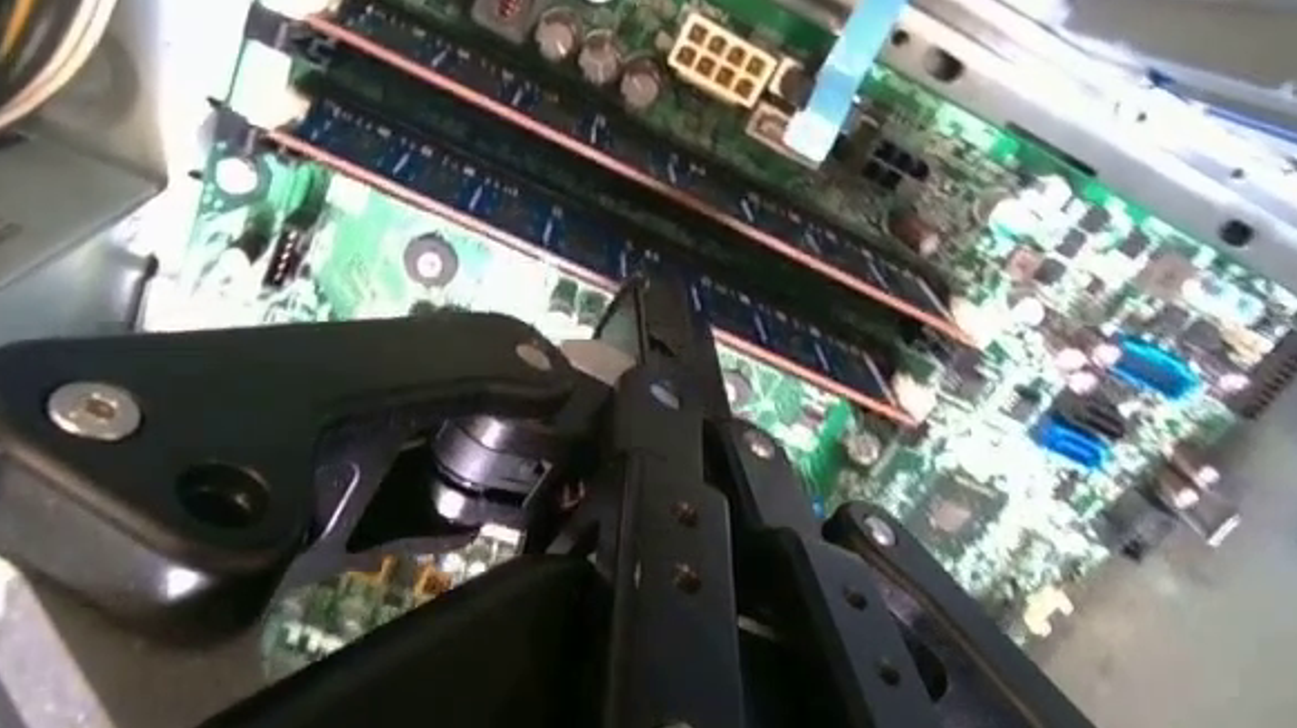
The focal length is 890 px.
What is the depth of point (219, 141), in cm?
18.2
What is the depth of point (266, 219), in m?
0.191
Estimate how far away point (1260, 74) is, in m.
0.130
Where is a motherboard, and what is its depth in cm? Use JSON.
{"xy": [505, 106], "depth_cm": 15.3}
